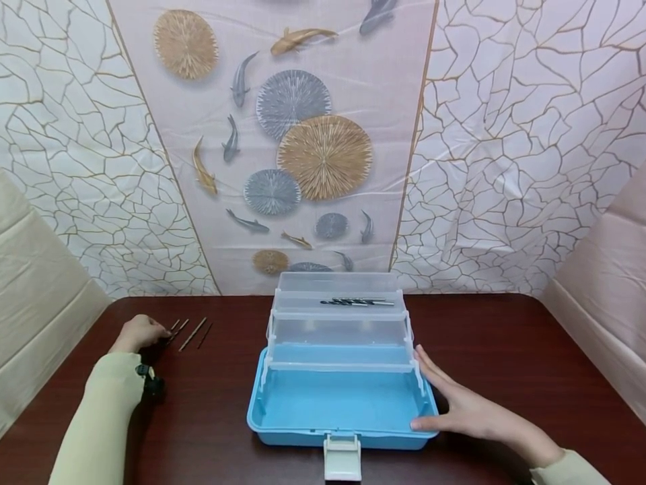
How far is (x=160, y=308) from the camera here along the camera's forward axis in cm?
75.0

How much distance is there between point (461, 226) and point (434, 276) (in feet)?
0.458

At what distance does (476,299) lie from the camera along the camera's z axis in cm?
75.5

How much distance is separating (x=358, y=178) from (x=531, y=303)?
522 millimetres

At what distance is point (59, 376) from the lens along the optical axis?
0.588 meters

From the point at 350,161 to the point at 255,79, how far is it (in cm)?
19.0

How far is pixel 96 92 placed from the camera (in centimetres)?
44.8

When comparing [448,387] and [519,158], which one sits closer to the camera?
[448,387]

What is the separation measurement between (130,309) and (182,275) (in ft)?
0.530

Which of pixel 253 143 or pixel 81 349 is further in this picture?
pixel 81 349

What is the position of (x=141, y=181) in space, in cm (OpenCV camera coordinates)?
(-31.2, -11.6, 54.9)

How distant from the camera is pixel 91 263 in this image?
2.259 feet

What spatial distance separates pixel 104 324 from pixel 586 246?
3.145ft

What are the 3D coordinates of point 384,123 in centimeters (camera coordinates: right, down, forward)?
(9.2, -19.7, 48.9)

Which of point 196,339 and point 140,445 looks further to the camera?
point 196,339

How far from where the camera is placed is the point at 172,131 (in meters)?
0.486

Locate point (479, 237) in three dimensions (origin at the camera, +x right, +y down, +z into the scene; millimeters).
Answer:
(298, -10, 628)

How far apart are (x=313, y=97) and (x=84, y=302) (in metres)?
0.657

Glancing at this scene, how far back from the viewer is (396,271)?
709 mm

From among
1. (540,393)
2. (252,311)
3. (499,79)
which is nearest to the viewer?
(499,79)

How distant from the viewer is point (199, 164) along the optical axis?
52.0cm

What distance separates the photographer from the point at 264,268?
0.696 metres

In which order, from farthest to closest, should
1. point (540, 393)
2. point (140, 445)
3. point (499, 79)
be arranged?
1. point (540, 393)
2. point (140, 445)
3. point (499, 79)
